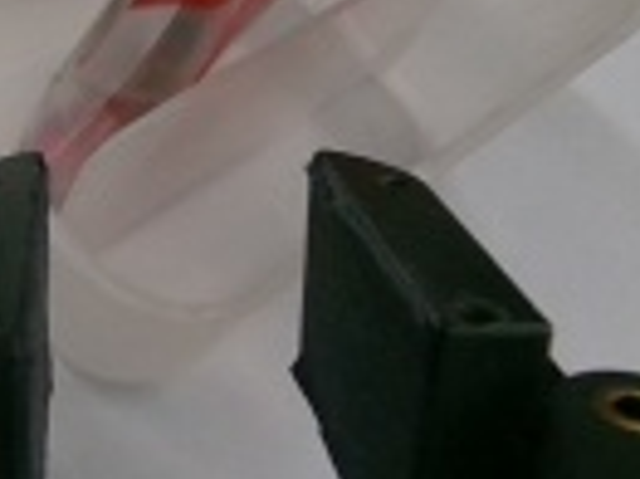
how far away is the spot at pixel (61, 149) from the camera in this shot
In cm, please. 17.8 centimetres from the camera.
dist the spot at pixel (603, 85) to the spot at pixel (124, 75)? In cm, please. 19.9 centimetres or so.
Of the spot at pixel (603, 85) and the spot at pixel (251, 388), which sits deeper in the scene? The spot at pixel (603, 85) is further away.
depth of the spot at pixel (163, 461)
In cm, please. Depth: 21.8 centimetres.
Looking at this photo, what's the depth of the spot at pixel (217, 334)? In cm, please. 18.9 centimetres or so.
Range to the spot at pixel (217, 36)? In cm, please. I'd say 17.0 centimetres.
What's the z-distance of the spot at pixel (124, 75) from the camera? In cm, please. Roughly 16.7 centimetres from the viewpoint.
